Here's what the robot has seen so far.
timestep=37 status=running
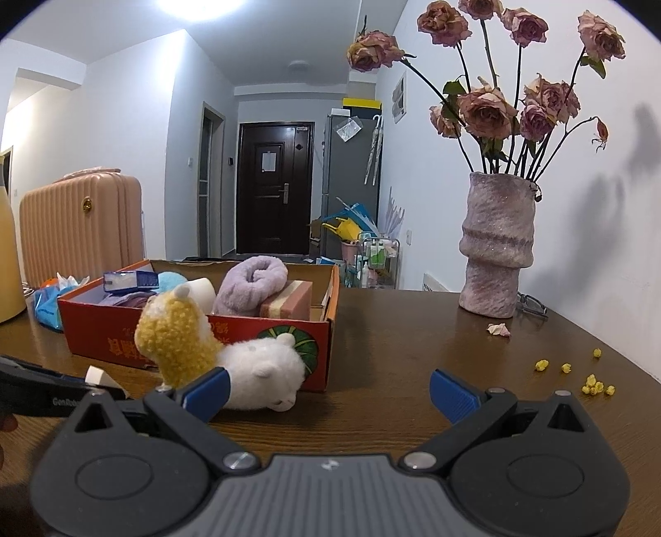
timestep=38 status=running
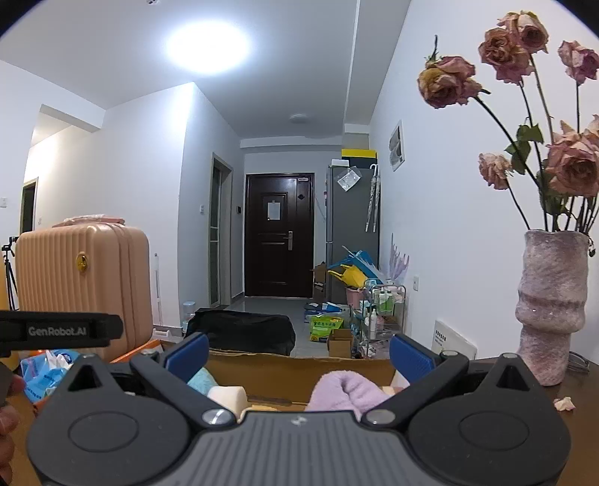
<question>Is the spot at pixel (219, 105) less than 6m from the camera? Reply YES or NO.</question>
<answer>YES</answer>
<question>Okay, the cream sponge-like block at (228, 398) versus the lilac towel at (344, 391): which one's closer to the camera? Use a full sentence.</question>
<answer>Looking at the cream sponge-like block at (228, 398) and the lilac towel at (344, 391), the camera sits closer to the lilac towel.</answer>
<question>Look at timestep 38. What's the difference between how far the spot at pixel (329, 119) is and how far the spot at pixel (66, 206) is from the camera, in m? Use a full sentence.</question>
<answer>The depth of the spot at pixel (329, 119) minus the depth of the spot at pixel (66, 206) comes out to 0.957m.</answer>
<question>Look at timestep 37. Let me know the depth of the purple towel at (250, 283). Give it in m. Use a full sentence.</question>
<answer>The z-distance from the camera to the purple towel at (250, 283) is 0.280m.</answer>
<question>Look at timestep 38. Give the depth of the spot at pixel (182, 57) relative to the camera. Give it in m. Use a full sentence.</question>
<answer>The distance from the camera to the spot at pixel (182, 57) comes out to 1.886m.</answer>
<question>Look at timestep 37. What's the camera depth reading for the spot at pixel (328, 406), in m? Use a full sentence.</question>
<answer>Seen from the camera, the spot at pixel (328, 406) lies at a depth of 0.255m.</answer>
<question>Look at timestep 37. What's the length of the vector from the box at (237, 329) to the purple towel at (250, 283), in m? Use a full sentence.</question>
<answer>Measured in 3D, the distance from the box at (237, 329) to the purple towel at (250, 283) is 0.049m.</answer>
